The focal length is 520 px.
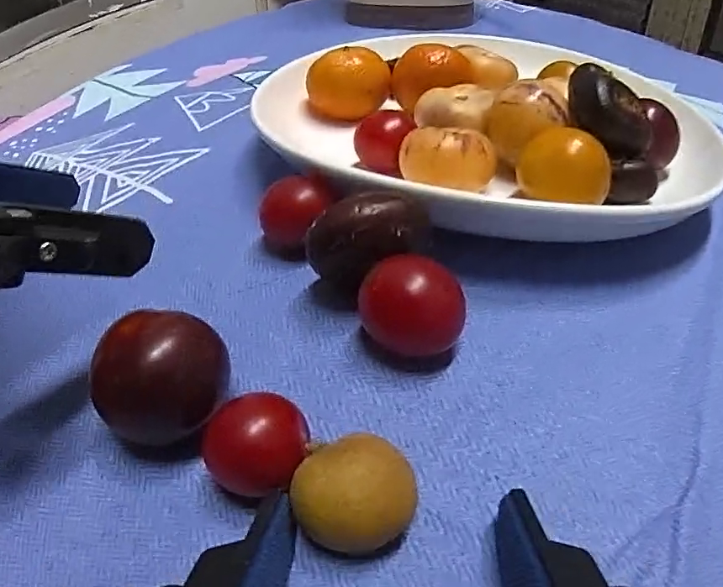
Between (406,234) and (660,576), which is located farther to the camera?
(406,234)

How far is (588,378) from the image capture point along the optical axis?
0.15 metres

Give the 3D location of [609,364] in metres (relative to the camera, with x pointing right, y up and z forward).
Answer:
(0.082, -0.021, 0.156)

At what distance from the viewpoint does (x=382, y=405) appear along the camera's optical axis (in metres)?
0.15

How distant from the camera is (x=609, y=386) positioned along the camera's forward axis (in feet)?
0.49

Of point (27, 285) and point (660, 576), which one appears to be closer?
point (660, 576)

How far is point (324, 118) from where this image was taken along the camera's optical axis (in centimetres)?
29.1

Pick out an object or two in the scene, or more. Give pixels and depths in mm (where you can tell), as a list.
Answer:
- small brown-yellow fruit [352,504]: 104 mm
- dark passion fruit [367,233]: 160 mm
- dark plum [160,376]: 124 mm
- white plate [696,193]

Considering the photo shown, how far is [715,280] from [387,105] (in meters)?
0.20

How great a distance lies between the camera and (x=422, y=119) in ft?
0.80

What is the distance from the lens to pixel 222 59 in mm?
469

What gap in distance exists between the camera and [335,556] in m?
0.11

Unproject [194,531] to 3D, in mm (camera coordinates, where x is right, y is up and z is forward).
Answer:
(-44, -60, 119)

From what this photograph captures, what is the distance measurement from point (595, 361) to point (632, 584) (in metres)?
0.08

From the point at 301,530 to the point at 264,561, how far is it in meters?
0.03

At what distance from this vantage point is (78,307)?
19.2 cm

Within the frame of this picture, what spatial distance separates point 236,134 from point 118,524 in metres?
0.25

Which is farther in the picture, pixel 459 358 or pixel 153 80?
pixel 153 80
